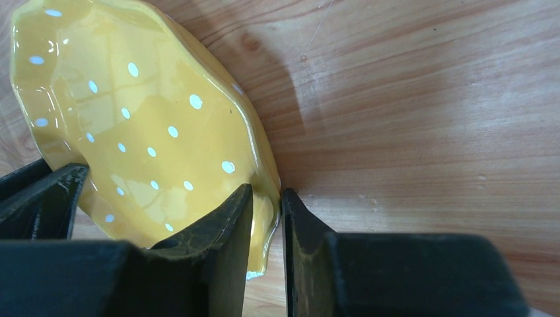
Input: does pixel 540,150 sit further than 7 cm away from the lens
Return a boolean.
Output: True
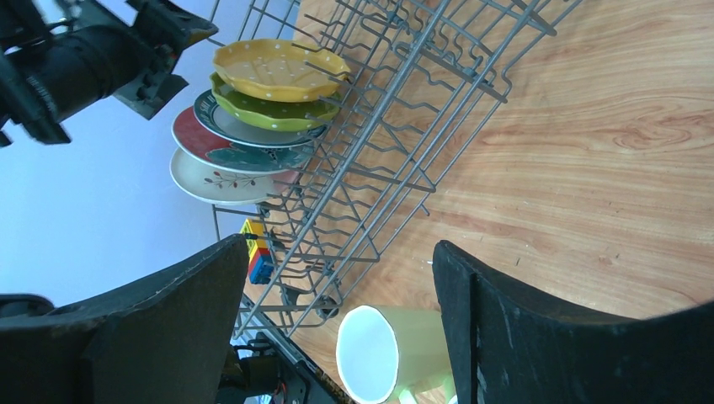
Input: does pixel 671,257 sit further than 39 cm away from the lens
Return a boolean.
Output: False
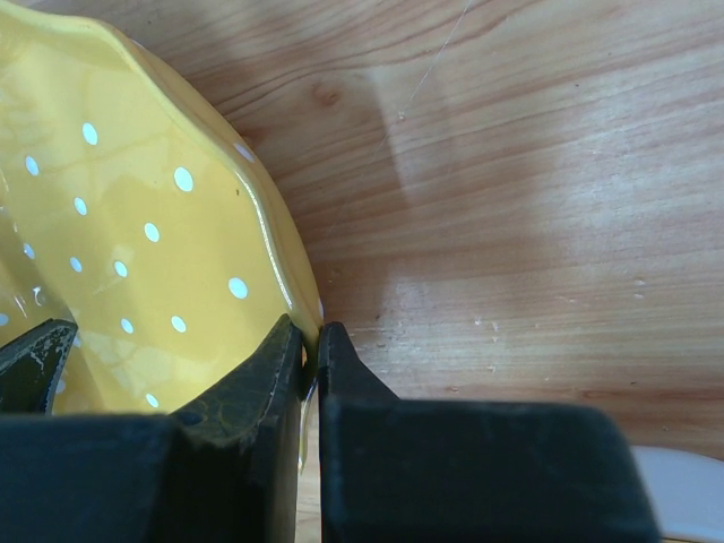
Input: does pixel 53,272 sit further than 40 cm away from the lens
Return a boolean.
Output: False
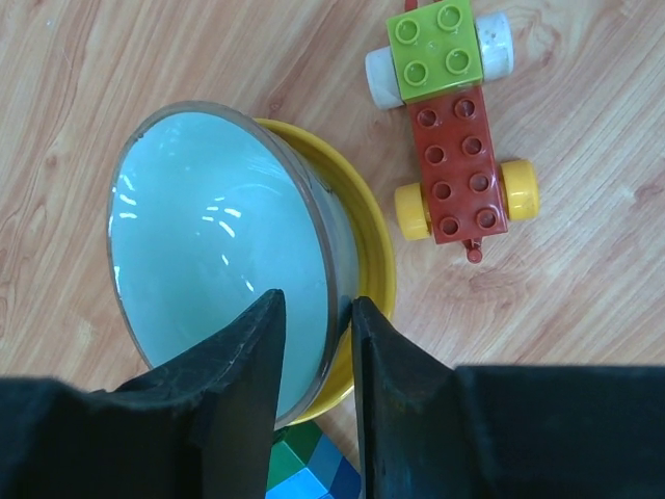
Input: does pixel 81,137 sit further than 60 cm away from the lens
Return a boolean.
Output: False
